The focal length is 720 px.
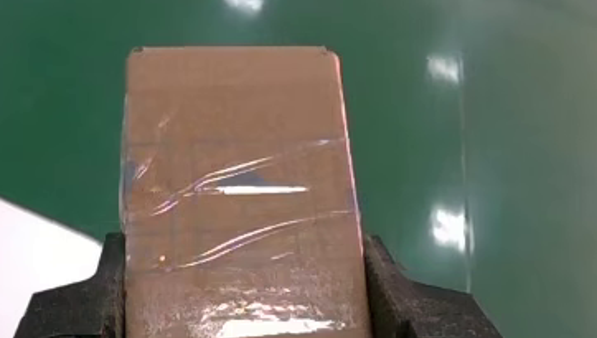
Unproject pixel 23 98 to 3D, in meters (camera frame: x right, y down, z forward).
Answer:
(-0.289, -0.075, 0.737)

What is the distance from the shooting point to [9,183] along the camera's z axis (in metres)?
0.666

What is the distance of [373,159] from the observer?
0.845 m

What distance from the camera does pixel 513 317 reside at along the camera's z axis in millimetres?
767

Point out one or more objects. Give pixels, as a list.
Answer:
- box (241, 178)

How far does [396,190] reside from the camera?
2.712 ft

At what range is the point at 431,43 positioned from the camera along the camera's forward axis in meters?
1.012

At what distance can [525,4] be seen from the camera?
3.745ft

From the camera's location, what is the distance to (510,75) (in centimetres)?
102.3

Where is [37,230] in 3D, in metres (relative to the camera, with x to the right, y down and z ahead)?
(-0.243, 0.056, 0.642)

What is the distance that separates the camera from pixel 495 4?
1.118 metres
